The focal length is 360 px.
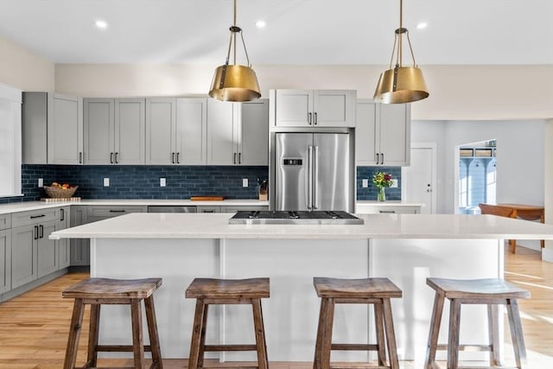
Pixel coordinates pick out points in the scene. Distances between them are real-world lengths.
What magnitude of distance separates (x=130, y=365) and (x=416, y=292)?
1892mm

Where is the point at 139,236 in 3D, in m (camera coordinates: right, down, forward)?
(-0.75, 0.28, 1.95)

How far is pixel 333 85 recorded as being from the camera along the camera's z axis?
15.9 feet

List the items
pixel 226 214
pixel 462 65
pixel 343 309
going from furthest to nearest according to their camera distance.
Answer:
pixel 462 65
pixel 226 214
pixel 343 309

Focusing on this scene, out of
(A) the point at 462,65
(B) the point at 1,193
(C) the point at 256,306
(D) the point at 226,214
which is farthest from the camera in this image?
(A) the point at 462,65

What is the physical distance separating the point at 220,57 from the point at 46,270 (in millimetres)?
3234

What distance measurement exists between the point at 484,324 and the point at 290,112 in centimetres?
293

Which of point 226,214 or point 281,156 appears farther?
point 281,156

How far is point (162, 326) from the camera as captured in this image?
227 centimetres

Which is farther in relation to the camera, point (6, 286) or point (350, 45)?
point (350, 45)

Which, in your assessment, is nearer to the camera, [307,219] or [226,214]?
[307,219]

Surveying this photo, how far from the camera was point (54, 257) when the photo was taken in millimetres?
4094

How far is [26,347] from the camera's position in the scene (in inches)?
98.5

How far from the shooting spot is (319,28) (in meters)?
3.74

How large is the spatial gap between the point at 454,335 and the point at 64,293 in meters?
2.01

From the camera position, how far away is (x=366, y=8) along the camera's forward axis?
3312 mm

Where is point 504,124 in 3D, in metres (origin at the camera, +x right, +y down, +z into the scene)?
(4.34, -1.15, 6.79)

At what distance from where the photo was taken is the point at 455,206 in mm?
7926

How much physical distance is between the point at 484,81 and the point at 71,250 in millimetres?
5814

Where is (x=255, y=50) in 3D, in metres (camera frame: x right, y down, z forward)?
(-0.26, -1.64, 4.36)

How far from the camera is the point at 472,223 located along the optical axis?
7.85 feet

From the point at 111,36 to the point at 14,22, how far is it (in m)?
0.91

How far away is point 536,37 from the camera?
13.0 feet
